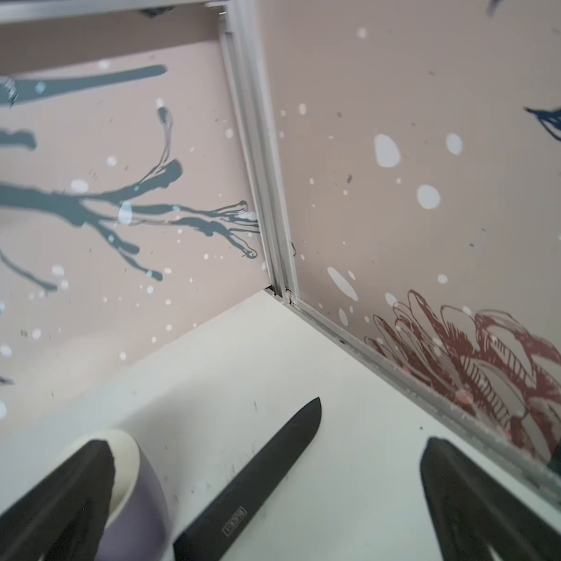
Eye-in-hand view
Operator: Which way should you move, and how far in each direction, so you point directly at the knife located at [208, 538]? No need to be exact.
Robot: Approximately 51 mm left and 225 mm down.
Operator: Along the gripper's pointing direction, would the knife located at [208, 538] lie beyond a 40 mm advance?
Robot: Yes
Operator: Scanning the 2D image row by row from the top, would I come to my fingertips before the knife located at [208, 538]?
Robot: Yes.
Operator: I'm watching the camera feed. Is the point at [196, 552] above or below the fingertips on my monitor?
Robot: In the image, the point at [196, 552] is below the fingertips.
